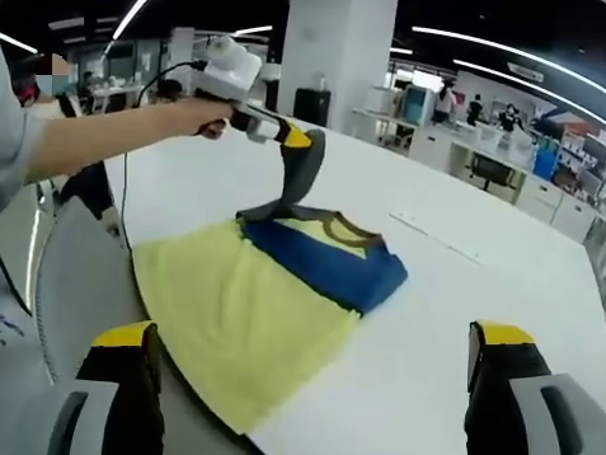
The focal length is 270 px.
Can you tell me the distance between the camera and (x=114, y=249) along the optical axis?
430mm

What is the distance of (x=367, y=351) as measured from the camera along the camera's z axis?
33.4 centimetres

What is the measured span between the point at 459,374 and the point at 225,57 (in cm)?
51.8

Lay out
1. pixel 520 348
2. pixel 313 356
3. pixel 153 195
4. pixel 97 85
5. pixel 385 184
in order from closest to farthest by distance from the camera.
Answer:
1. pixel 520 348
2. pixel 313 356
3. pixel 153 195
4. pixel 385 184
5. pixel 97 85

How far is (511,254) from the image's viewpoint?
56.8 centimetres

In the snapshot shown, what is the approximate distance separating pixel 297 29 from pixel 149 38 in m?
4.109

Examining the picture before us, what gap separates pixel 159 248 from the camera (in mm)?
449

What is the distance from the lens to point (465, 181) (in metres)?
2.871

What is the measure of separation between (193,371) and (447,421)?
318 millimetres

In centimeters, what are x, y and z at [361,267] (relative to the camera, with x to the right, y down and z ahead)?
(10.5, 7.3, 47.5)

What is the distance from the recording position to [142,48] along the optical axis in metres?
4.280

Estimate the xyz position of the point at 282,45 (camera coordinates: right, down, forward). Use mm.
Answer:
(-307, -2523, 3118)

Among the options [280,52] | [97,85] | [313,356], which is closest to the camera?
[313,356]

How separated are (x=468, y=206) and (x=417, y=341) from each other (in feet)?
2.136

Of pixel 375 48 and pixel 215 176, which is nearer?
pixel 215 176

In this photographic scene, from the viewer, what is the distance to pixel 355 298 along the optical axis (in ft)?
1.320

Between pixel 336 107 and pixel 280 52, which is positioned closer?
pixel 336 107

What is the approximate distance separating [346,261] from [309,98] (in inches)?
107.56

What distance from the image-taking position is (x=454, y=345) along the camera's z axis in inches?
13.37

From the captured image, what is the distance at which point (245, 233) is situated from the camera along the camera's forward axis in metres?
0.523

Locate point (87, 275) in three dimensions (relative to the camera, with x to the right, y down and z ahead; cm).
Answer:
(-38.3, 9.2, 35.9)

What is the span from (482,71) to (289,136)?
6.846 metres

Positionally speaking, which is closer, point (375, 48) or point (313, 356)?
point (313, 356)
